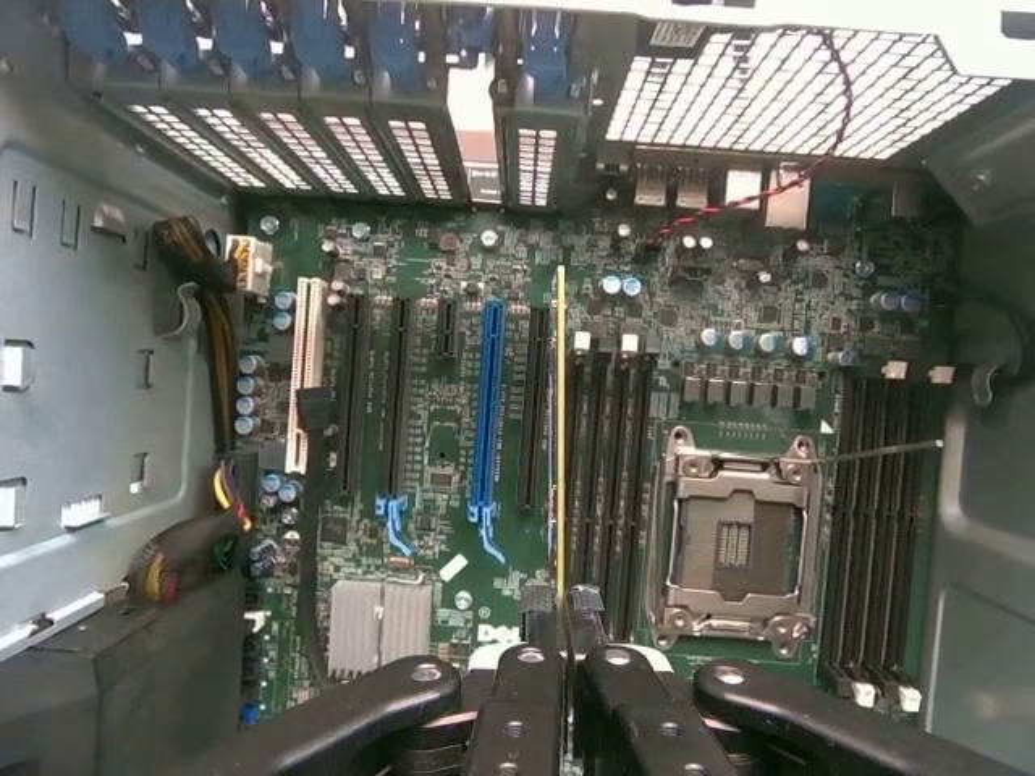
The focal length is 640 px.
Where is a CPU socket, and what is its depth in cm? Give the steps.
Position in the image: (735, 518)
Endpoints: (726, 637), (741, 455)
Size in pixels = sqrt((741 - 726)^2 + (637 - 455)^2) = 183 px
True size: about 8.3 cm
Distance = focal length * true size / size in pixels = 640 * 8.3 / 183 = 29.0 cm
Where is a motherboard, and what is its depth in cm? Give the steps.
Position in the image: (713, 362)
Endpoints: (241, 450), (879, 446)
Size in pixels = sqrt((879 - 241)^2 + (450 - 446)^2) = 638 px
True size: about 29.1 cm
Distance = focal length * true size / size in pixels = 640 * 29.1 / 638 = 29.2 cm
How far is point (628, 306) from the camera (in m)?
0.290
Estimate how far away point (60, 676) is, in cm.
17.2
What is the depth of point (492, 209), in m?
0.289
